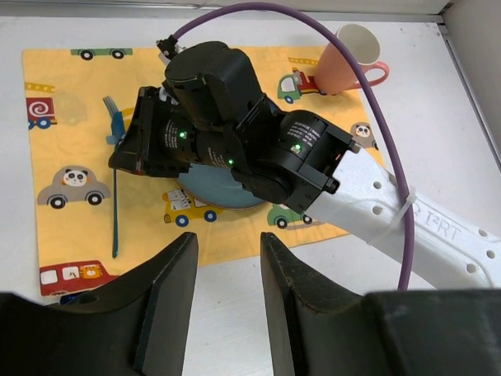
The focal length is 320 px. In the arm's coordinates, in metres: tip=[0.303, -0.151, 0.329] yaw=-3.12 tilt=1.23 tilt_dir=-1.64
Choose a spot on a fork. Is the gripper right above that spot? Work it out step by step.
Fork: pixel (114, 177)
Going straight down, the gripper lands at: (177, 286)
Offset right in the picture ≈ -0.098 m
Offset up in the picture ≈ 0.148 m
Picture right, in the arm's axes = (cos(yaw), sin(yaw)) = (cos(-3.12), sin(-3.12)) = (-1.000, -0.022)
Picture up, in the arm's axes = (-sin(yaw), cos(yaw)) = (0.022, -1.000)
Move = offset right · picture right + offset up · picture up = -0.098 · (-1.000, -0.022) + 0.148 · (0.022, -1.000) = (0.101, -0.146) m
Goal = tip + move = (0.303, -0.151) + (0.101, -0.146) = (0.404, -0.297) m
Length of the move = √(0.101² + (-0.146)²) = 0.178 m
Lined up (within 0.02 m)? 0.178 ≥ 0.02, so no
